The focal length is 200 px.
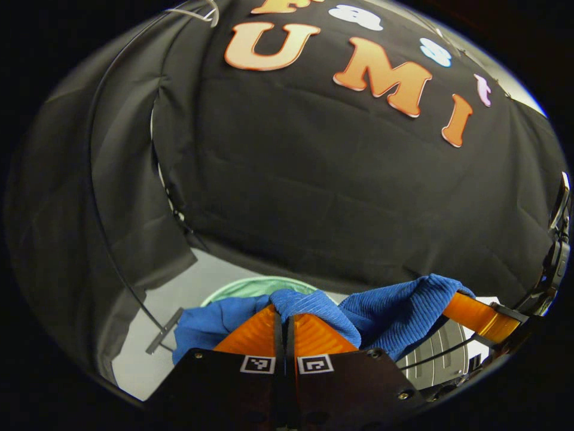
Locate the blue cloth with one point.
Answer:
(383, 313)

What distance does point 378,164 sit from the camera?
1.998 ft

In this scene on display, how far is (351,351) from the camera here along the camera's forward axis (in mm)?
73

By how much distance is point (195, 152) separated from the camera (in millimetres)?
665

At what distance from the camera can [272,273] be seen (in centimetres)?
96.1

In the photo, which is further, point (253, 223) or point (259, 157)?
point (253, 223)

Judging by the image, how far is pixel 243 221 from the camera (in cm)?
82.4

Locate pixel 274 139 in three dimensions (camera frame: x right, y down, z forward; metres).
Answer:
(-0.042, -0.294, 0.608)

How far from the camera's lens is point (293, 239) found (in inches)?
32.89

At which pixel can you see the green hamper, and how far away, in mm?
(252, 287), 400 mm

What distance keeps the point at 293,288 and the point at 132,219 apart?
0.66 metres

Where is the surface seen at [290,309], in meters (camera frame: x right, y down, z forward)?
(0.002, 0.077, 0.123)

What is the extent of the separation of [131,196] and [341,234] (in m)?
0.88

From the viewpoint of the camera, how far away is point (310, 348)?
8.1 centimetres

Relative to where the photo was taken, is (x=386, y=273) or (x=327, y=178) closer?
(x=327, y=178)

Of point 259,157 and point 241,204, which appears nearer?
point 259,157

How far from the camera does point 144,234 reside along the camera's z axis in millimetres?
636

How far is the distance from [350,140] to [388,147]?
14.7cm

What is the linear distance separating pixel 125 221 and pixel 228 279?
57.9 cm
